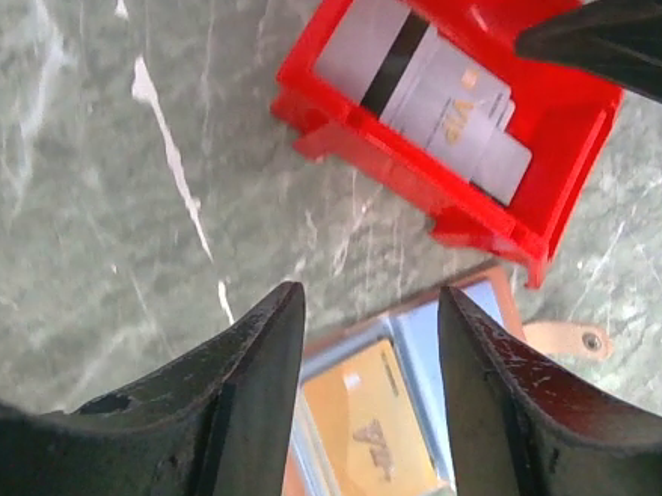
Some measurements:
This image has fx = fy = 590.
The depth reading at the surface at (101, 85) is 277 millimetres.
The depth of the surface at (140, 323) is 284 millimetres.
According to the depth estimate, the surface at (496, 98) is 337 millimetres from the camera.
